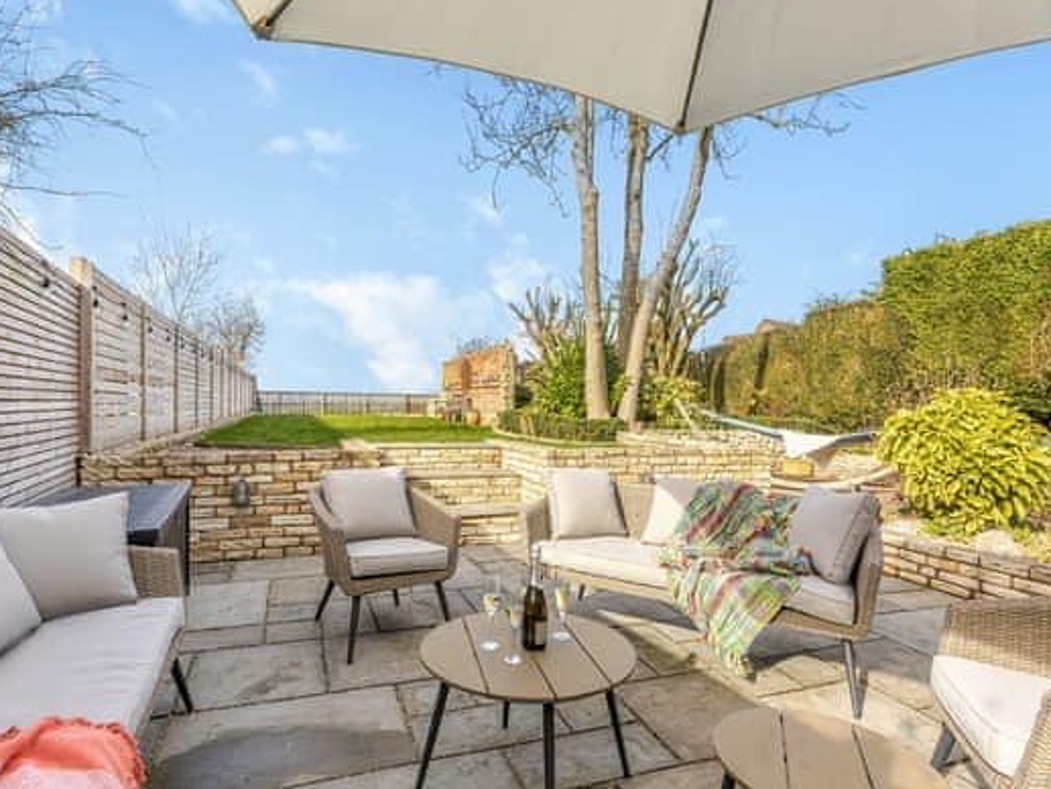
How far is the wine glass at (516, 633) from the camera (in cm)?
218.2
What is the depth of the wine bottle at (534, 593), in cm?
221.5
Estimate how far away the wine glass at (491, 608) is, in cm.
227.5
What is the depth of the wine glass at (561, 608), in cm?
231.8
